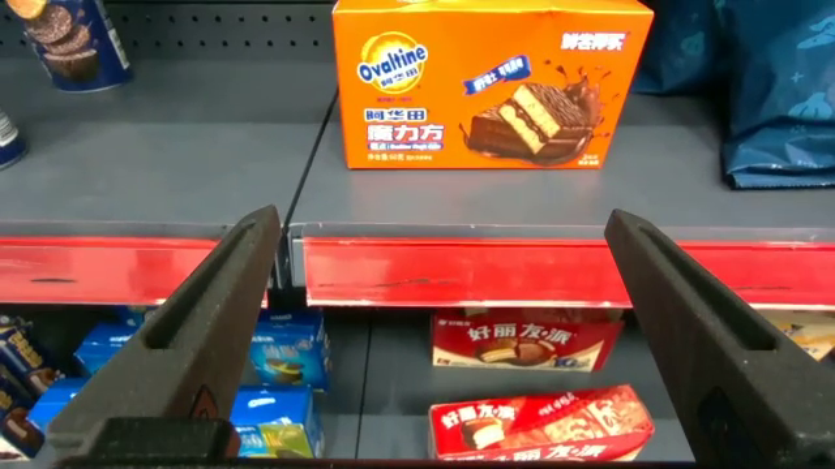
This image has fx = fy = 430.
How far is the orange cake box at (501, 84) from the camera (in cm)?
25.4
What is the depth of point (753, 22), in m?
0.27
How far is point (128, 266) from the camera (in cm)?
24.5
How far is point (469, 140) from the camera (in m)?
0.27
